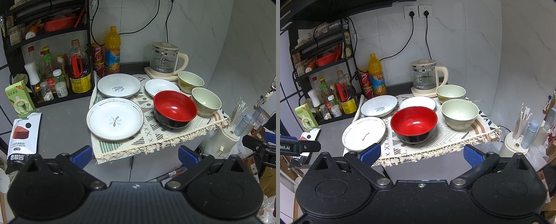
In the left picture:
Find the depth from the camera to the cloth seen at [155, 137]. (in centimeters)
Roughly 44.6 cm from the viewpoint.

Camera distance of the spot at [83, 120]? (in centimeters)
The depth is 47.4 cm.

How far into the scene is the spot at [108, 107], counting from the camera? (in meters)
0.511 m from the camera.

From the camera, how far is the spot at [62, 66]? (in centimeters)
Around 47.7 cm.

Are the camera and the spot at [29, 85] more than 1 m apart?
No.

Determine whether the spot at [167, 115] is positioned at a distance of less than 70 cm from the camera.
Yes.

